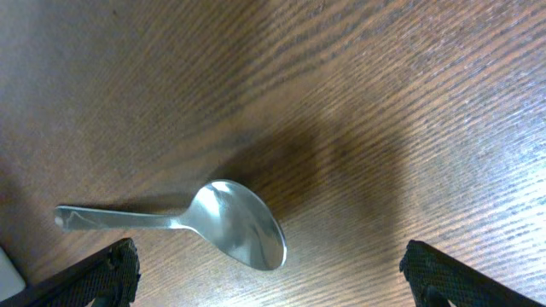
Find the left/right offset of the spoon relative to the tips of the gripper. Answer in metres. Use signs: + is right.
-0.020
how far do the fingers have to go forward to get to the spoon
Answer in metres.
0.036
